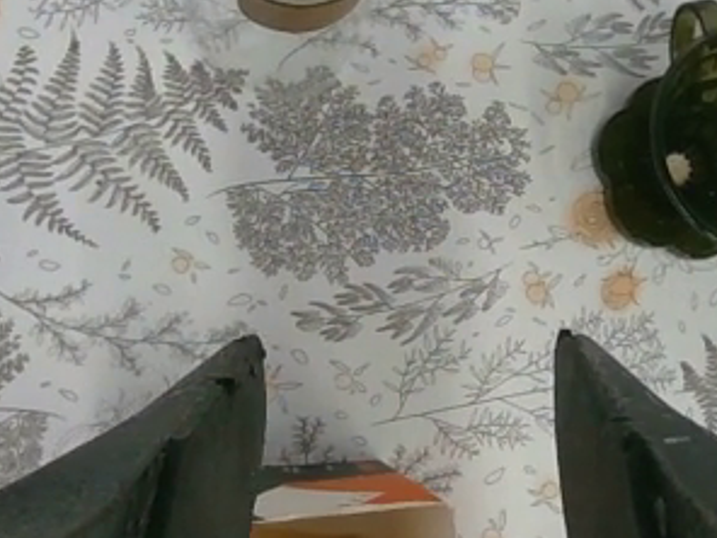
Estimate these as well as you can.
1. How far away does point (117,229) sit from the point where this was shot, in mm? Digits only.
449
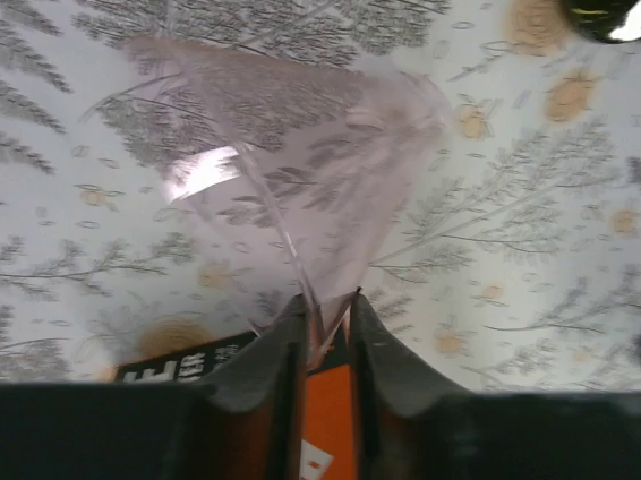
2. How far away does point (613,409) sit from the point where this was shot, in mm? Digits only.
32
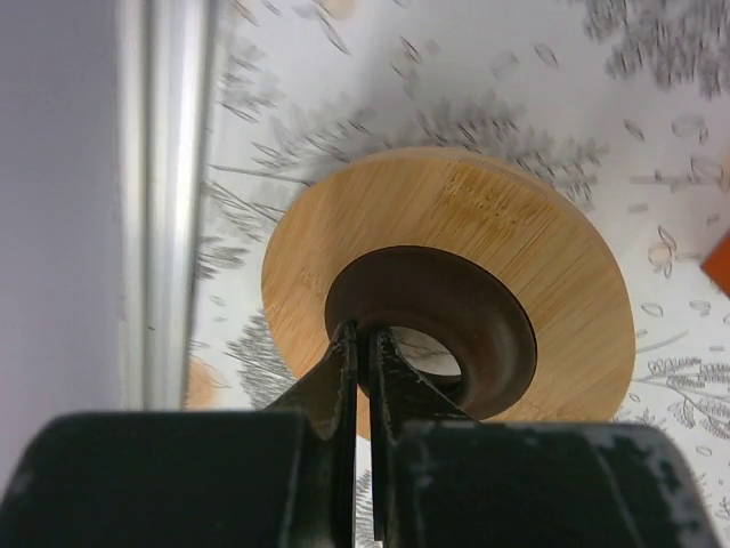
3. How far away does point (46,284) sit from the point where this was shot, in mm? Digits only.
182
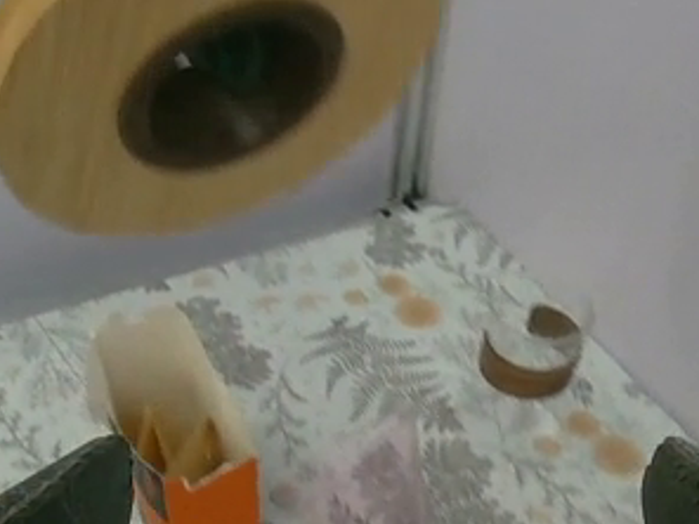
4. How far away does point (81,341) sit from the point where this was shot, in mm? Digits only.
759
